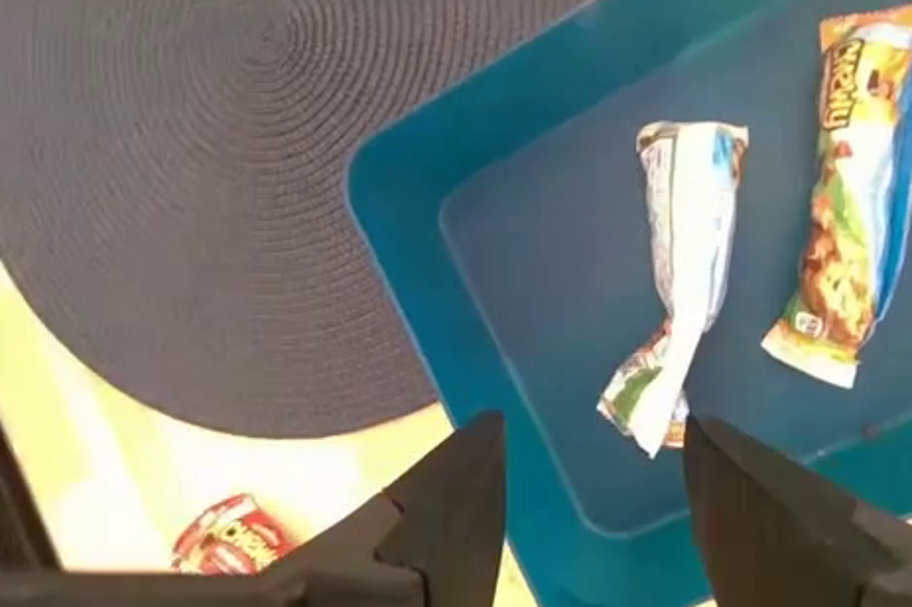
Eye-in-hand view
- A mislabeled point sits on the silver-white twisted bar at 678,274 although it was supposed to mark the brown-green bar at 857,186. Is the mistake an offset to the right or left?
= left
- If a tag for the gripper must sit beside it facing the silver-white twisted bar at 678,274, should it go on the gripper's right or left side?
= right
